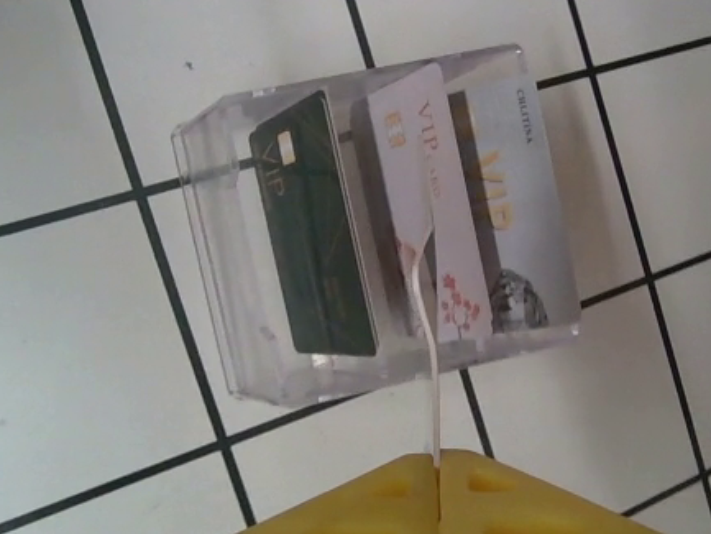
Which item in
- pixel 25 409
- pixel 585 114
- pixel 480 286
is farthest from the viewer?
pixel 585 114

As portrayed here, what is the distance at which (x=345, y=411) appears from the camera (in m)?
0.265

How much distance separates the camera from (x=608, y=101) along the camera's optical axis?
28.7 cm

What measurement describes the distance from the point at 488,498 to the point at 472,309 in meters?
0.144

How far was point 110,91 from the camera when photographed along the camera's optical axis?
24.7 cm

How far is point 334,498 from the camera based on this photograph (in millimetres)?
76

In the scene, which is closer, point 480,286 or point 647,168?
point 480,286

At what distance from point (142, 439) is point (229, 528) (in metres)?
0.048

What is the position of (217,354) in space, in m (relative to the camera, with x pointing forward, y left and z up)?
(0.256, 0.052, -0.033)

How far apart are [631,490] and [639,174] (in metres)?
0.147

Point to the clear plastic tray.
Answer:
[212,260]

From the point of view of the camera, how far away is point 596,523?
0.067 m

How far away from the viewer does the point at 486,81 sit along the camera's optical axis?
0.697ft

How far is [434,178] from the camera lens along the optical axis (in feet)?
0.703

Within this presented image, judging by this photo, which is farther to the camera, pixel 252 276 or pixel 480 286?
pixel 252 276

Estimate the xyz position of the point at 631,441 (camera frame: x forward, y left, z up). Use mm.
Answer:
(291, -128, -81)

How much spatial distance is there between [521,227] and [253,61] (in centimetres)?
12.3

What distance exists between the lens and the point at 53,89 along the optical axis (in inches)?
9.60
